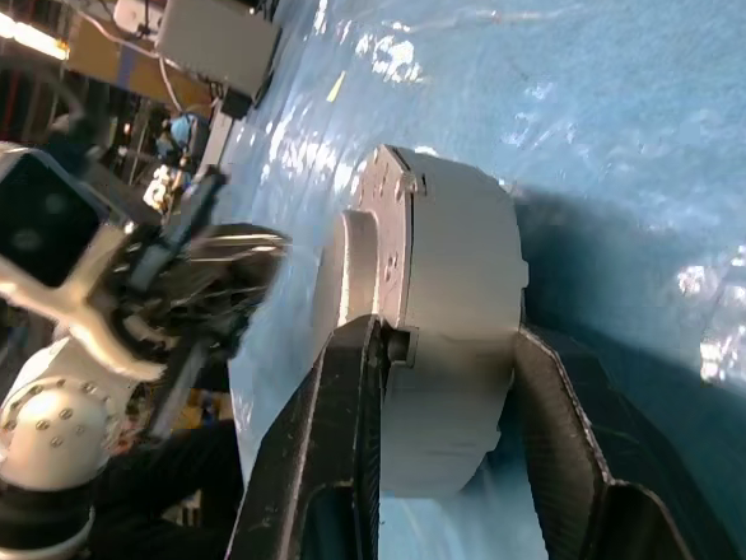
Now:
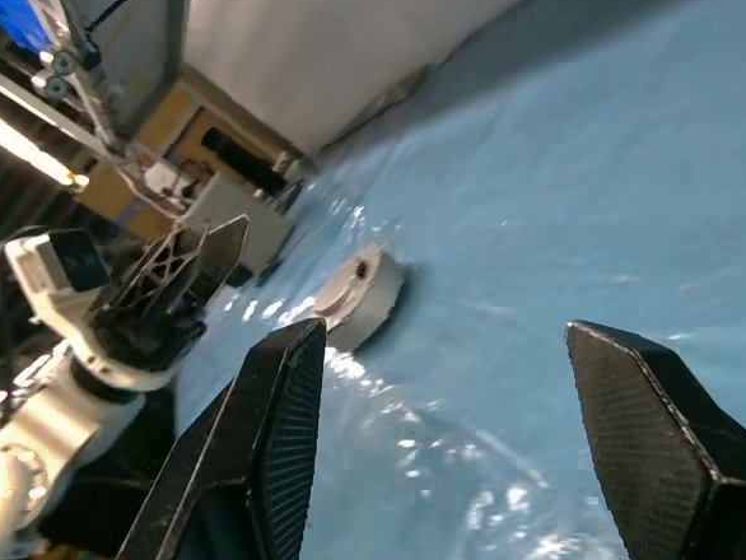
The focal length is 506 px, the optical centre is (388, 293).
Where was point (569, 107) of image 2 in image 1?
out of view
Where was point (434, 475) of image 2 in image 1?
hidden
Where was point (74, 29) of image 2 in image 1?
out of view
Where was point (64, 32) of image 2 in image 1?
out of view
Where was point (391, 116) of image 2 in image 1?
out of view
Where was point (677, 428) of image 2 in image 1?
on the gripper
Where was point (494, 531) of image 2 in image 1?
hidden
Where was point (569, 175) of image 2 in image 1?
out of view
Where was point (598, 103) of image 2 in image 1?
out of view
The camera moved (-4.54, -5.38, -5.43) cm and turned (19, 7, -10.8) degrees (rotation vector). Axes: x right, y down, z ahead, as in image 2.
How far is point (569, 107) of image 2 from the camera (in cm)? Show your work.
In image 1: out of view, so can't triangulate
Estimated depth: about 38.0 cm
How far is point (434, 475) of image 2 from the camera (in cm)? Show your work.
In image 1: hidden, so can't triangulate
Estimated depth: about 26.1 cm
